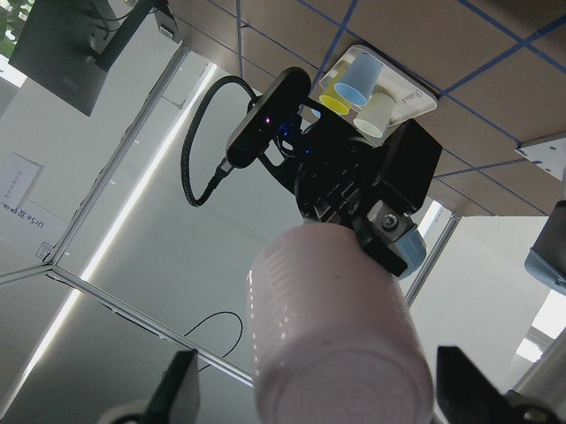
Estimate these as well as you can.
From the viewpoint, the point at (34, 26) is farther than the point at (187, 408) by approximately 806 millimetres.
Between the point at (224, 52) and the point at (277, 55), the one lying at greater depth is the point at (224, 52).
From the look of it, the point at (477, 26) is 594 millimetres from the camera.
The camera sees the point at (110, 58) at a depth of 1206 millimetres.
The estimated depth of the point at (472, 401) from the camera is 118 millimetres.
The straight-line distance between the point at (277, 55) and the point at (472, 401) is 1088 millimetres.
